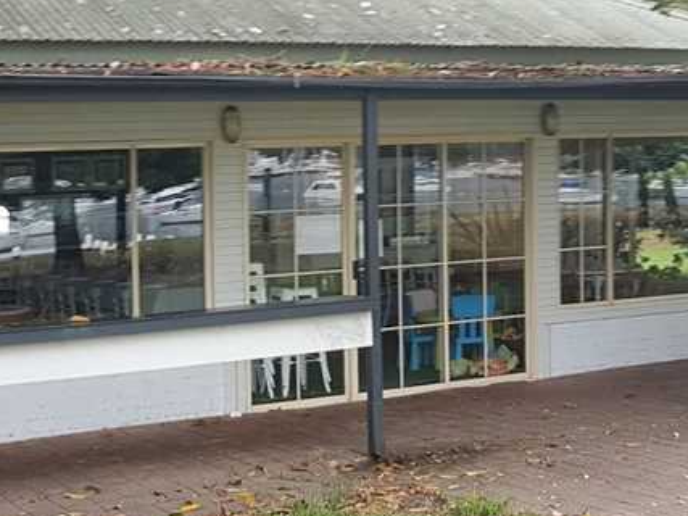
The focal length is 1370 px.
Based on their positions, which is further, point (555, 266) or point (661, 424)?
point (555, 266)

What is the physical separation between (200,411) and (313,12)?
3.66 metres

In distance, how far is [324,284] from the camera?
11817 mm

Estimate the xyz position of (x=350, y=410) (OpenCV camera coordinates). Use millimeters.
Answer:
(52, 1295, 11738)

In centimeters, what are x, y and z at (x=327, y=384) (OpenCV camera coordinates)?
(-14, 110, 1204)

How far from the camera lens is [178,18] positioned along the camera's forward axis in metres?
11.2

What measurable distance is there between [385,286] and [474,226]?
107cm

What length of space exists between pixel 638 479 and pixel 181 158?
4.44 m

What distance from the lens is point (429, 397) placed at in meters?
12.2

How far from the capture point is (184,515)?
816 centimetres

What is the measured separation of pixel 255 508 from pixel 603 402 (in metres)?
4.45

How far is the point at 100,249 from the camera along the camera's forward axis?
35.2ft

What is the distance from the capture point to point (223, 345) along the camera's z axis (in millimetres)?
9021

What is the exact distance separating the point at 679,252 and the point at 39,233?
6.64 meters

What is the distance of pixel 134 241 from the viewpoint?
426 inches

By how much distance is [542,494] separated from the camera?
8.52 m

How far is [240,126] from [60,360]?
131 inches

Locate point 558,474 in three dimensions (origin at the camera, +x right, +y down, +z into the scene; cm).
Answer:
(139, 141, 906)

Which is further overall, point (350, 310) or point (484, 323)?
point (484, 323)

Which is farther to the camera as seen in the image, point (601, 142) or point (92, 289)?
point (601, 142)

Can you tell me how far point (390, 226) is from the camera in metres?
12.1
